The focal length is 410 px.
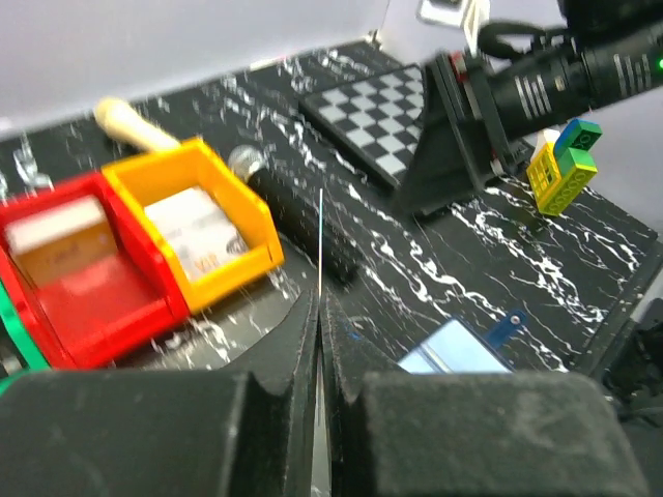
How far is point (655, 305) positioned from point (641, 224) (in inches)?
7.33

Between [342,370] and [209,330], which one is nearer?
[342,370]

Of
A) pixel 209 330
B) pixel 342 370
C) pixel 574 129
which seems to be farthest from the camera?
pixel 574 129

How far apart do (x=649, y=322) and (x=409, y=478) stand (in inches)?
26.32

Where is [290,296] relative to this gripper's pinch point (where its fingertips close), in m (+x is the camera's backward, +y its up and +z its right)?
(-0.322, -0.034, -0.037)

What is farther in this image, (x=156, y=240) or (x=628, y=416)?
(x=628, y=416)

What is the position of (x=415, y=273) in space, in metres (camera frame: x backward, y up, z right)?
(-0.526, -0.028, 0.119)

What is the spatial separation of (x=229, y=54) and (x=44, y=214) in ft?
1.518

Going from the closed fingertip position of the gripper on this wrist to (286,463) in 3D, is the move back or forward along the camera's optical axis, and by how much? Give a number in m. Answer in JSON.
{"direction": "back", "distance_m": 0.091}

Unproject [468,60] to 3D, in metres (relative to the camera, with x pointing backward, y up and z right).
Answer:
(-0.277, 0.132, 0.100)

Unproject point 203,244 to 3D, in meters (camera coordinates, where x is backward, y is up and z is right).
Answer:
(-0.466, 0.008, -0.138)

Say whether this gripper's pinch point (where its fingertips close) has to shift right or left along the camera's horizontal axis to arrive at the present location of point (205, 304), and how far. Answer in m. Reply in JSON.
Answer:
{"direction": "left", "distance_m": 0.119}

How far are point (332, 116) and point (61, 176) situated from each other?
0.404m

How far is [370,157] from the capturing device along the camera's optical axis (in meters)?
0.621

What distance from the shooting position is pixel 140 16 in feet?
1.903

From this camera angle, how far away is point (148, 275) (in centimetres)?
42.7

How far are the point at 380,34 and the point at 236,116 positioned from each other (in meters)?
0.506

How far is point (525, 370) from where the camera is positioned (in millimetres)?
467

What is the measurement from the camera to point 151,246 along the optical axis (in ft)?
1.261

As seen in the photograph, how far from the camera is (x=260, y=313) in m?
0.452

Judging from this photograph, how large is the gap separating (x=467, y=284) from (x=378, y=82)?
17.41 inches

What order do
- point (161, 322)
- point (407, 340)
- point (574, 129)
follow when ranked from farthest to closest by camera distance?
1. point (574, 129)
2. point (407, 340)
3. point (161, 322)

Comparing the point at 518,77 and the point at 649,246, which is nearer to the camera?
the point at 518,77

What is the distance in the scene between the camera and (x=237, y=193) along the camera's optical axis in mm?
462

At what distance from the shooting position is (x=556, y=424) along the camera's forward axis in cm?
3.1

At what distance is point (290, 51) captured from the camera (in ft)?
2.681

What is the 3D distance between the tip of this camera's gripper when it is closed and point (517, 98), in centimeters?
23.0
